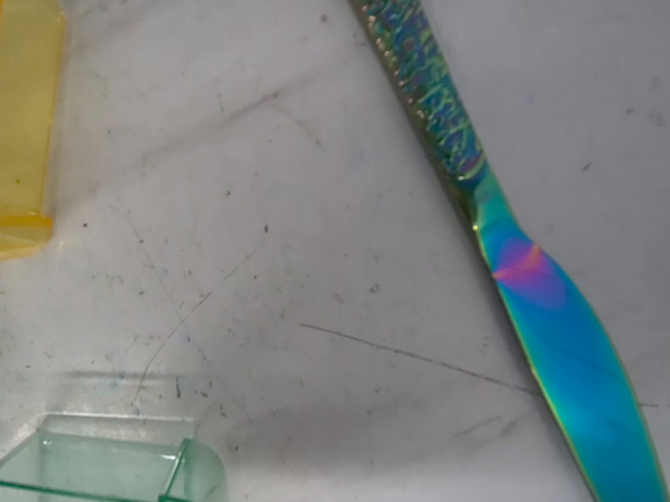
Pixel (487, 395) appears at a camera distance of 13.7 cm.
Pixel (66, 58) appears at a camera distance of 10.7 cm.
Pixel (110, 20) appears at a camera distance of 10.9 cm.
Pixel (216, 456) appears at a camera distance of 12.5 cm.
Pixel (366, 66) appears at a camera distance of 12.2 cm.
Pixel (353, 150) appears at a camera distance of 12.3 cm.
